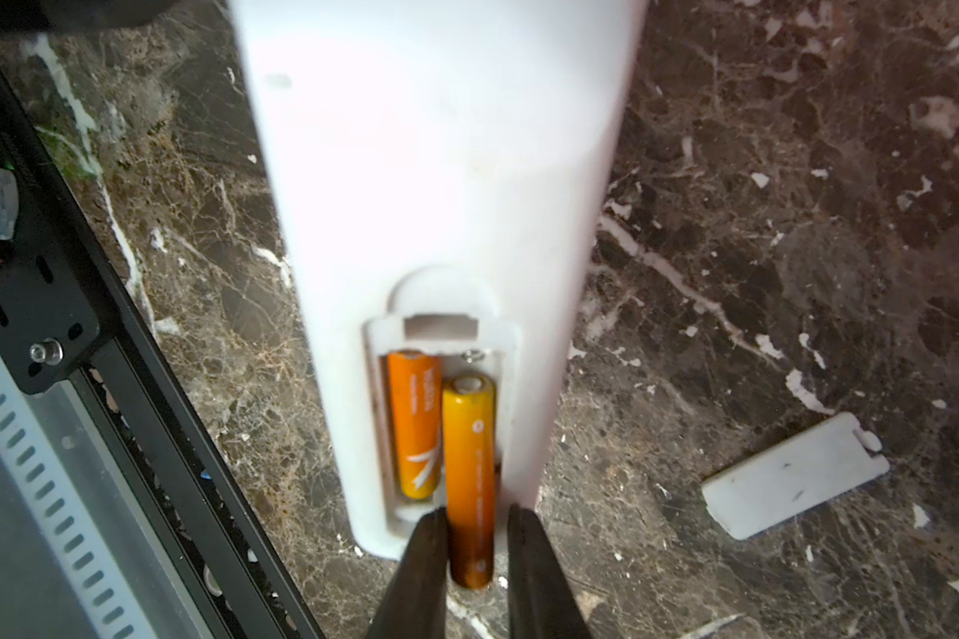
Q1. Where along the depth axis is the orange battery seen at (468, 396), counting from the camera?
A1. 8 cm

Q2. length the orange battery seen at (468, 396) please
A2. 4 cm

